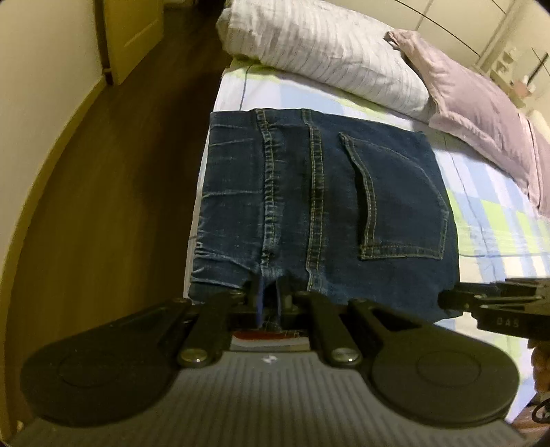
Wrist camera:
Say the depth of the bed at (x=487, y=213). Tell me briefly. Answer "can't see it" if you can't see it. Approximately 48.0 centimetres.
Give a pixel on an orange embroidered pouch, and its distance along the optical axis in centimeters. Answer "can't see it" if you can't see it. can't see it
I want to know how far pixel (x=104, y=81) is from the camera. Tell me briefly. Close to 106.2 centimetres.
